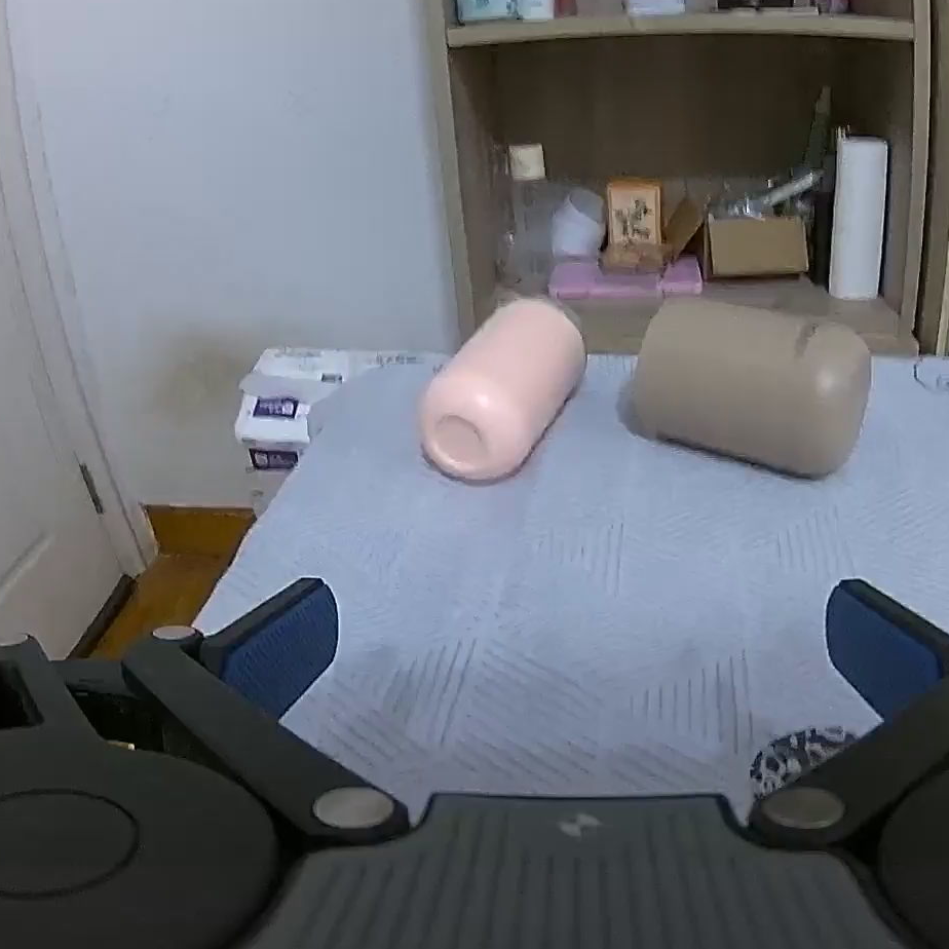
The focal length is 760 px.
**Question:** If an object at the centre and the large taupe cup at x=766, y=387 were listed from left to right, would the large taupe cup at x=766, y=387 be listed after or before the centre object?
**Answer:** after

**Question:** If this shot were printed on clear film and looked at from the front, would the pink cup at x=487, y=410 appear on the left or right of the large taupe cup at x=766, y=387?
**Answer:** left

